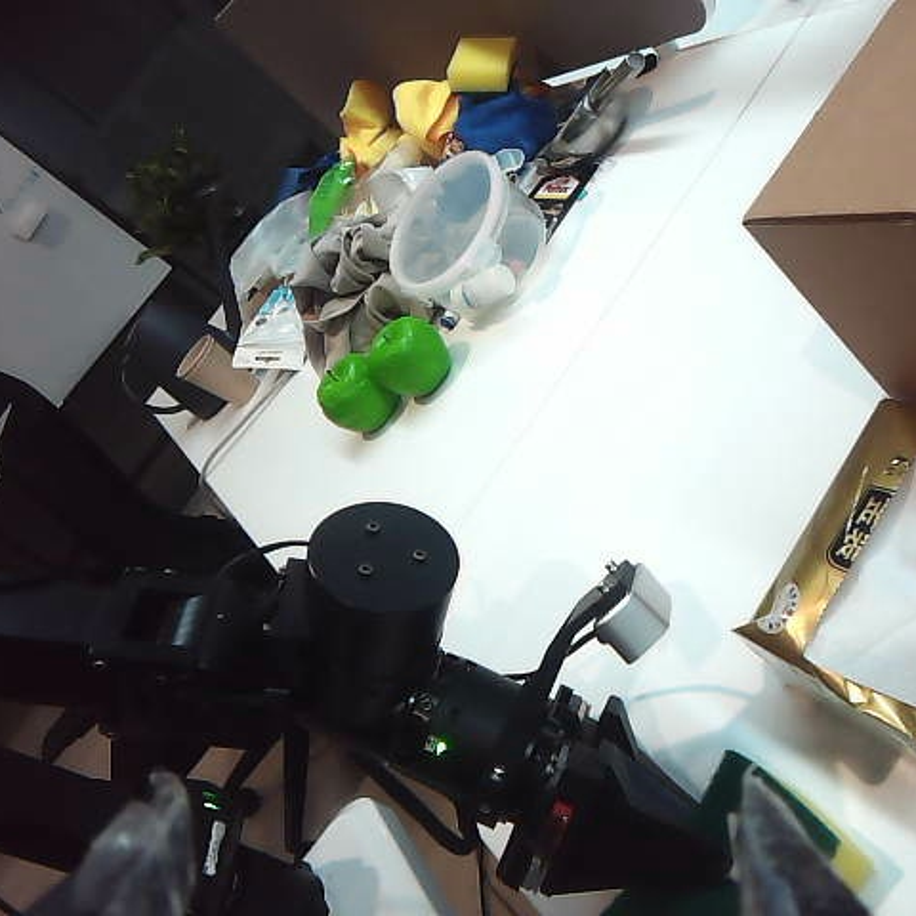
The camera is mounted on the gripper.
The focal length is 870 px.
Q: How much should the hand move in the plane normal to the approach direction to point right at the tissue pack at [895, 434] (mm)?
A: right: 157 and down: 111
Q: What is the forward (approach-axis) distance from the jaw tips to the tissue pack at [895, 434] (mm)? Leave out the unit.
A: 274
